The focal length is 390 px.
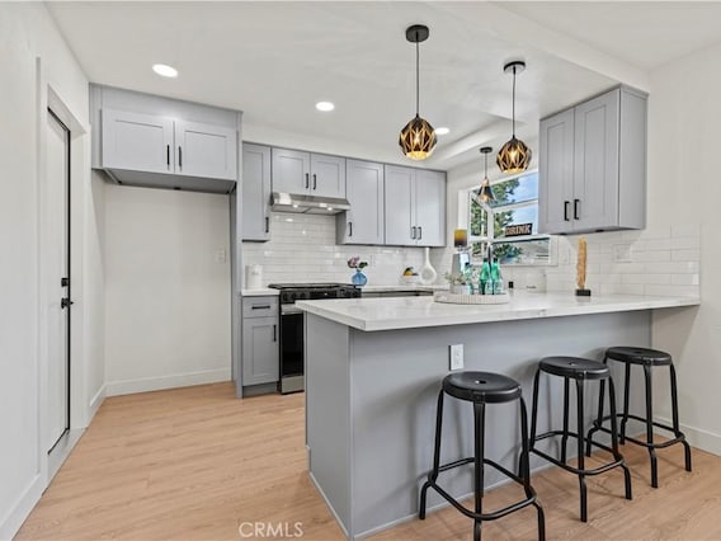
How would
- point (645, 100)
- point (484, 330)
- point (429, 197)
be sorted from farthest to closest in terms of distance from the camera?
point (429, 197) > point (645, 100) > point (484, 330)

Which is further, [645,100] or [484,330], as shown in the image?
[645,100]

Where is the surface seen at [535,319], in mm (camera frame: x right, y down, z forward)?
(963, 269, 2131)

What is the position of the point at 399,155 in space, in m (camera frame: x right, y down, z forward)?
(0.47, -1.38, 4.70)

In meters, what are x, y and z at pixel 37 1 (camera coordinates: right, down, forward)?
(-1.60, -1.33, 2.01)

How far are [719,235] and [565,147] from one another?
1190 millimetres

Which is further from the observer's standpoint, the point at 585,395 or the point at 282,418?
the point at 282,418

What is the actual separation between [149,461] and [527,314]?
2.28 metres

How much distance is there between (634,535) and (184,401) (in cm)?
322

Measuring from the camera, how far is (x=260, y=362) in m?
3.60

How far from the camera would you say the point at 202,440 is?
2.67m

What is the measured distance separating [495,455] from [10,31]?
2.95m

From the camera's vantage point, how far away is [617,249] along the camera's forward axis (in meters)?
2.93

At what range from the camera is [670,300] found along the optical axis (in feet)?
7.79

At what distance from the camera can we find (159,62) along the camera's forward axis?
270 cm

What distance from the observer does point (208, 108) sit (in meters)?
3.38

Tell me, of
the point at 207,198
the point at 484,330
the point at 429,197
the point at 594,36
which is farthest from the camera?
the point at 429,197

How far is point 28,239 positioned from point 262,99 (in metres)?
2.03

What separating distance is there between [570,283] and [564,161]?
1.05 meters

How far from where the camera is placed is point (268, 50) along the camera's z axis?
7.97 feet

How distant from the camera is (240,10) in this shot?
2.10 meters

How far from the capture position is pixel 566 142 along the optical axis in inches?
120

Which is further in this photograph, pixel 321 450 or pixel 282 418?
pixel 282 418
